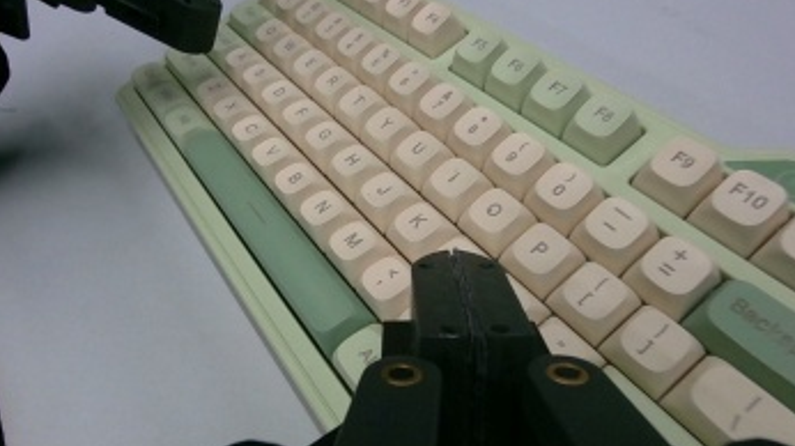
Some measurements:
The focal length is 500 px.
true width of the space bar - 1.7 centimeters.
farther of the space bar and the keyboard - The keyboard.
